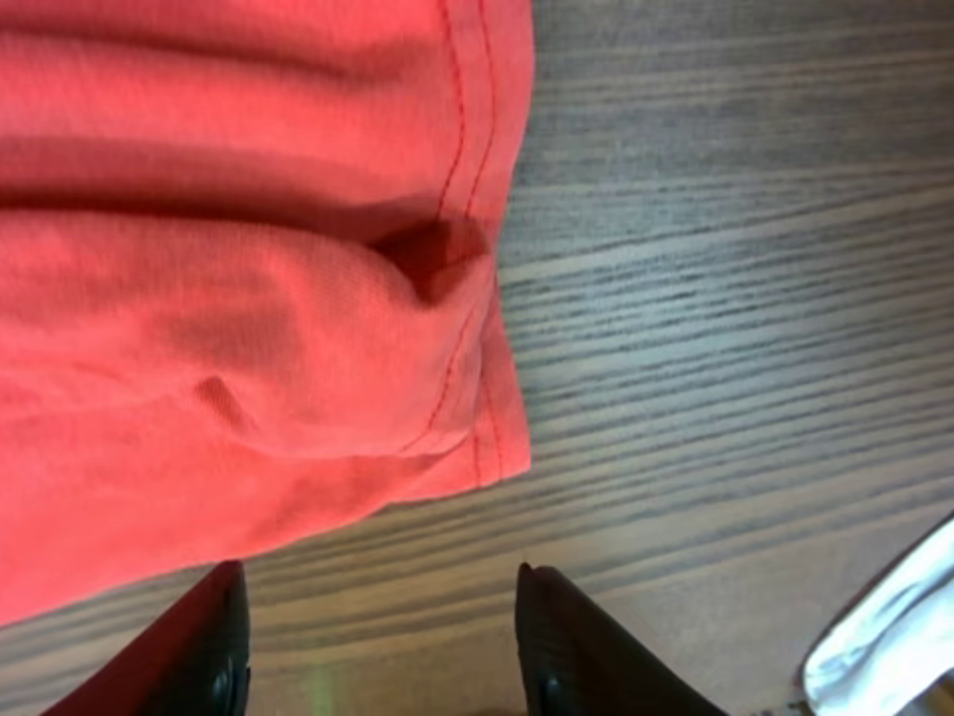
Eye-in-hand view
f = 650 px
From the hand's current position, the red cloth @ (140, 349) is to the left.
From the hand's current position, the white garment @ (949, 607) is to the right.
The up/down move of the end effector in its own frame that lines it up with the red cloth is 2.5 centimetres up.
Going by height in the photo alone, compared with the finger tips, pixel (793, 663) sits lower.
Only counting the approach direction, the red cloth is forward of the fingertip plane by 3.2 centimetres.
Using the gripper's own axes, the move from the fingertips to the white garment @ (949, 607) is 23.7 centimetres right, 14.2 centimetres down and 13.6 centimetres forward.
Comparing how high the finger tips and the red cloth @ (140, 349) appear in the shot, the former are lower.
